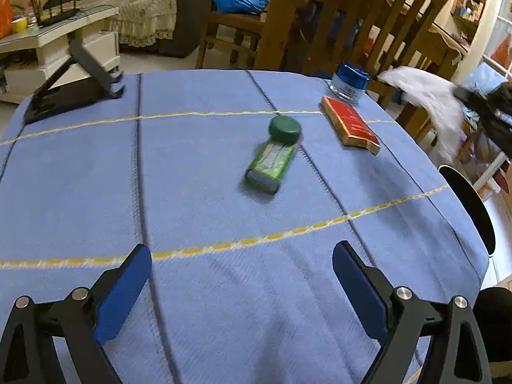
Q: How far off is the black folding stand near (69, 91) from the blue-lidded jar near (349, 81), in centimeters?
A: My estimate is 42.8 centimeters.
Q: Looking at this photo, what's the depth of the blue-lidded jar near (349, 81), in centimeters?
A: Roughly 33.6 centimeters from the viewpoint.
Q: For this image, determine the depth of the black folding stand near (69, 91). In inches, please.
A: The black folding stand near (69, 91) sits about 9.1 inches away.
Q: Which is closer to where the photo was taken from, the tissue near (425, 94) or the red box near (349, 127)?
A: Going with the tissue.
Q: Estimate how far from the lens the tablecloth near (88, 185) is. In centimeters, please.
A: Approximately 16.2 centimeters.
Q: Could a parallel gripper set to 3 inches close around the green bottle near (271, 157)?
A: yes
